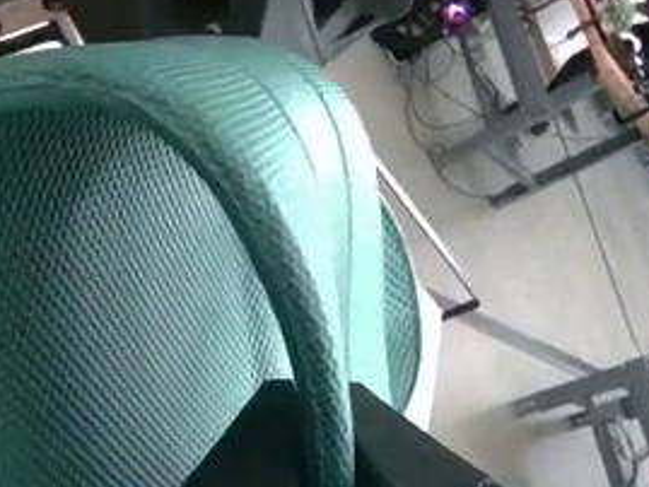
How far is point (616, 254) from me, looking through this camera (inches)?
197.9 inches
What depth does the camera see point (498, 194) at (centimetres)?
387.3 centimetres
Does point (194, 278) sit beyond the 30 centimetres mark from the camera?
no
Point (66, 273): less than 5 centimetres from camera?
no
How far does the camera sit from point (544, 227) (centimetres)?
442.1 centimetres
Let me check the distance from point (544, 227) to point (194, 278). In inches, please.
175.9 inches
